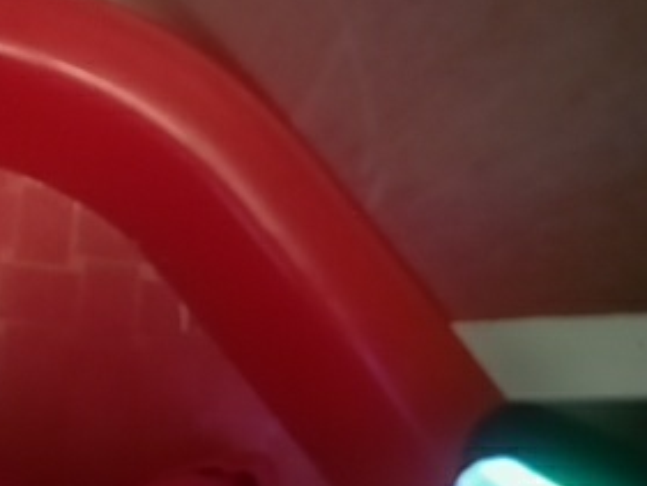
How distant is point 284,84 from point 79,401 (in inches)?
1.62

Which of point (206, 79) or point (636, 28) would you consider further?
point (206, 79)

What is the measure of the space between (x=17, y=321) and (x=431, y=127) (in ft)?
0.161

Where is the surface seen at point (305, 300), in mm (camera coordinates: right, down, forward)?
(-2, 6, 75)

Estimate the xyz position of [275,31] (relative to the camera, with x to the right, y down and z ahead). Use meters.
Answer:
(-0.004, -0.019, 0.069)

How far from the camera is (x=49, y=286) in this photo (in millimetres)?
82

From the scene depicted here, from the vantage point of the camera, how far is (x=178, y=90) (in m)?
0.075

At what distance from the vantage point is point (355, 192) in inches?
2.95

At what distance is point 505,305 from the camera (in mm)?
68

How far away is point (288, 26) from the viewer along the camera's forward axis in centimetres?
6.7

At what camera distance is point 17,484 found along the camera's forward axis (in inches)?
3.07

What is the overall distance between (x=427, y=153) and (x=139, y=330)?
0.131 feet

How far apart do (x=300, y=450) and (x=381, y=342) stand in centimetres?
2.2

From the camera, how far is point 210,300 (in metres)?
0.084

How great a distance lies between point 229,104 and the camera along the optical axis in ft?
0.248

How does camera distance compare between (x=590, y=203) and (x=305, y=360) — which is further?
(x=305, y=360)

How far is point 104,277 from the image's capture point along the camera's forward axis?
0.084 m

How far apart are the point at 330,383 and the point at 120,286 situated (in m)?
0.026

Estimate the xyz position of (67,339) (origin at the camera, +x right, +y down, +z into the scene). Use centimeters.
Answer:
(-2.8, 1.1, 8.2)

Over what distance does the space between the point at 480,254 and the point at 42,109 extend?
45mm
